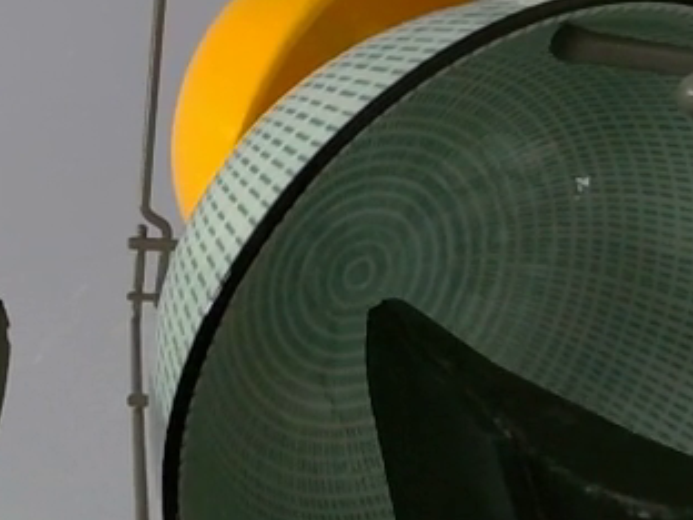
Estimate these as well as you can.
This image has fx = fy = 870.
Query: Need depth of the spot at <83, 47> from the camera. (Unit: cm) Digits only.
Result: 44.3
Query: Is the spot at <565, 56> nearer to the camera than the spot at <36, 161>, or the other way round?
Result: spot at <565, 56>
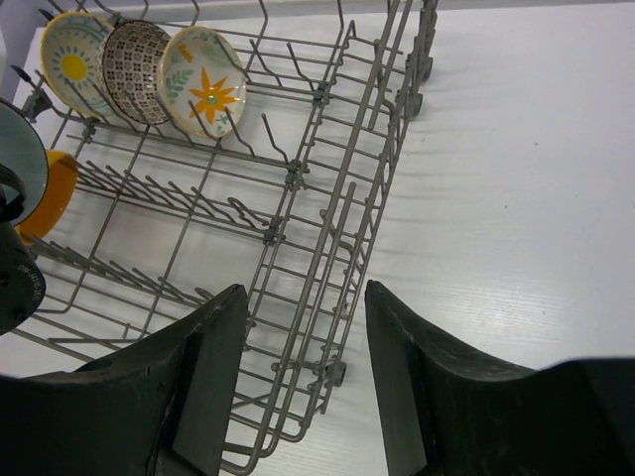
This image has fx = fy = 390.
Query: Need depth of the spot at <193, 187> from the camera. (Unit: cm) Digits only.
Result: 47.8
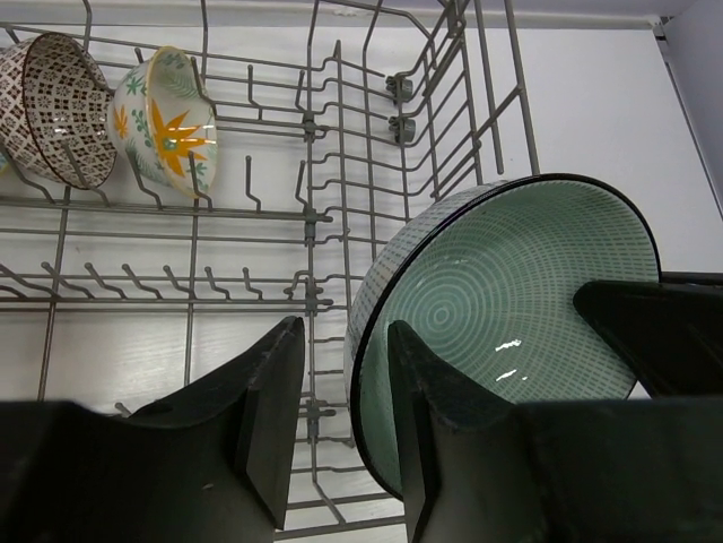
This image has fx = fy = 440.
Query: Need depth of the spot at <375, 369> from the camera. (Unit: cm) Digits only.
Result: 14.2
